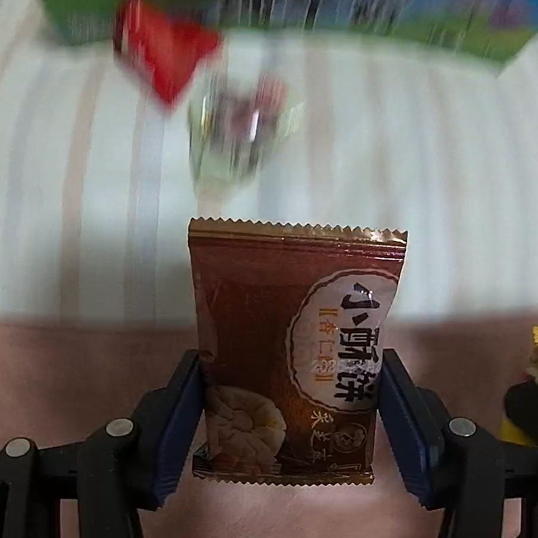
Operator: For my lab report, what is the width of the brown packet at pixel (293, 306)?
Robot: About 5.3 cm.
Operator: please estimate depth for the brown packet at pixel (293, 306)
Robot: About 10.0 cm.
